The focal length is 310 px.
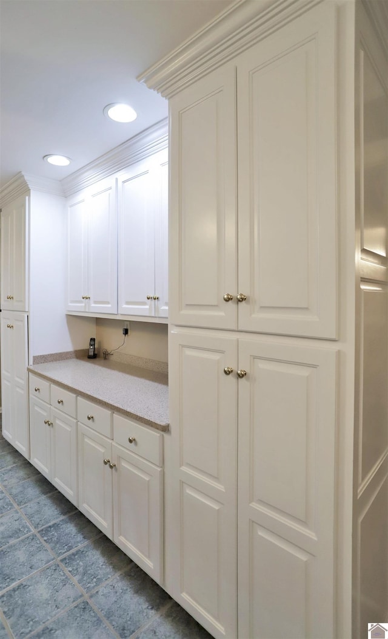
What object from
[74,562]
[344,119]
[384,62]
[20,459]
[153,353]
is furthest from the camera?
[20,459]

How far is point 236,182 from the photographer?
1.09 meters

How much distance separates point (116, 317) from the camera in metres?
2.18

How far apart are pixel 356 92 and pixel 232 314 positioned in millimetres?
733

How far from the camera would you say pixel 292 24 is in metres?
0.94

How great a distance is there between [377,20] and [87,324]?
2.71 metres

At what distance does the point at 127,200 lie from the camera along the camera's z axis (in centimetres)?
203

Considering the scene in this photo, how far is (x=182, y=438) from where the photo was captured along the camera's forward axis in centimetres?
131

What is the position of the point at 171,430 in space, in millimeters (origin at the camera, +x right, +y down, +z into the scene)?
(-100, 490, 1356)

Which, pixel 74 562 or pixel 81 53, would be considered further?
pixel 74 562

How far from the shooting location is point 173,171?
131cm

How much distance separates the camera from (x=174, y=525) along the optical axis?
135cm

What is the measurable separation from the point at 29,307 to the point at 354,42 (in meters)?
2.55

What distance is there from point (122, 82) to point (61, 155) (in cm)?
94

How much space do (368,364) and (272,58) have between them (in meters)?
1.02

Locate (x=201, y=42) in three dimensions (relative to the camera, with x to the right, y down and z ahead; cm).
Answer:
(3, -103, 114)

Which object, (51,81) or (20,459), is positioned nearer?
(51,81)

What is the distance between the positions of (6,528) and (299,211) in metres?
2.51

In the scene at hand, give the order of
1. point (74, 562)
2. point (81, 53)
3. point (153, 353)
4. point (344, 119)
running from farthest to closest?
point (153, 353)
point (74, 562)
point (81, 53)
point (344, 119)

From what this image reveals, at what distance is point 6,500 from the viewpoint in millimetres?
2273

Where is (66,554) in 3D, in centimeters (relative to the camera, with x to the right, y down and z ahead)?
(-74, 136, 178)

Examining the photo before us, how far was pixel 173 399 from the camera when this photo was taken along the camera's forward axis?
1.35 metres

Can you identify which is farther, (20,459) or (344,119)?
(20,459)
